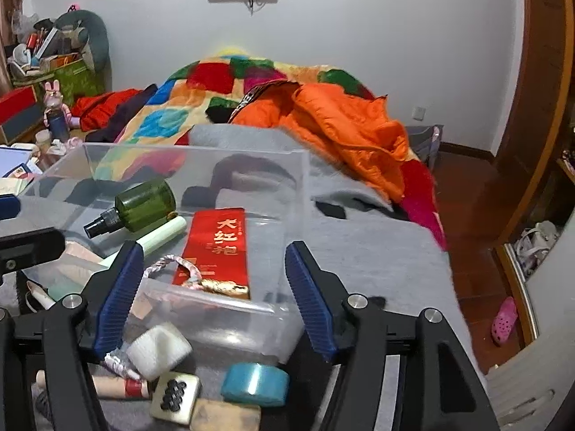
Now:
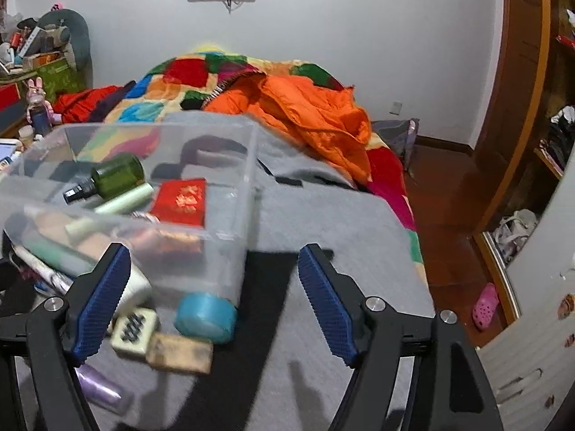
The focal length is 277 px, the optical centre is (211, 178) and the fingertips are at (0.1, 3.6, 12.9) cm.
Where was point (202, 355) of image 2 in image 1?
[250, 422]
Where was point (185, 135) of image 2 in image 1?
[216, 154]
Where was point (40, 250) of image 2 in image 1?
[59, 293]
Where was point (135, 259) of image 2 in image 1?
[174, 316]
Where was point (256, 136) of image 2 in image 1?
[305, 165]
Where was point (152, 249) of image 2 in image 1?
[192, 307]
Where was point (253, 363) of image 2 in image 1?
[301, 424]
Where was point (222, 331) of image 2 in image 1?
[273, 399]
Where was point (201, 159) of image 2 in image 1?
[236, 182]
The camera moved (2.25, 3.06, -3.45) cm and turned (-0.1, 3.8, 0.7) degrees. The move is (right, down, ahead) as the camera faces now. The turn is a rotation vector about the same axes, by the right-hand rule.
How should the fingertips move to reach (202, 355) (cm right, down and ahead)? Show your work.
In image 1: (250, 422)
Lens distortion: too large to triangulate
Depth ≈ 14.7 cm
Right of the camera ≈ -0.6 cm
Down from the camera ≈ 11.1 cm
From the fingertips = (right, down, depth) - fingertips = (-0.6, 11.1, 14.7) - (0.1, 3.6, 12.9) = (-0.7, 7.5, 1.8) cm
Between the fingers? no
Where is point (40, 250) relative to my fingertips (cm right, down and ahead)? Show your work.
In image 1: (59, 293)
Lens distortion: too large to triangulate
Depth ≈ 21.2 cm
Right of the camera ≈ -15.7 cm
Down from the camera ≈ 6.6 cm
From the fingertips = (right, down, depth) - fingertips = (-15.7, 6.6, 21.2) - (0.1, 3.6, 12.9) = (-15.8, 3.0, 8.3) cm
Between the fingers? no
